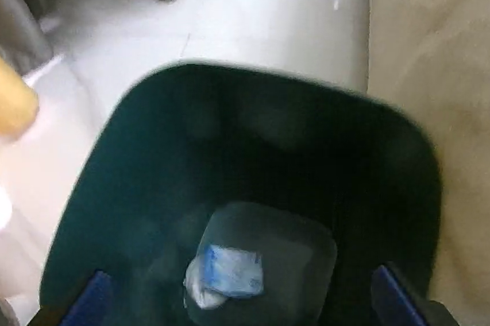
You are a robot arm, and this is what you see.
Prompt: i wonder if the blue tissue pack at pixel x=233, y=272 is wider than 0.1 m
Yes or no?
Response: No

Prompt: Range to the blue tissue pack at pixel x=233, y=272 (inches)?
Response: It's roughly 16.2 in from the lens.

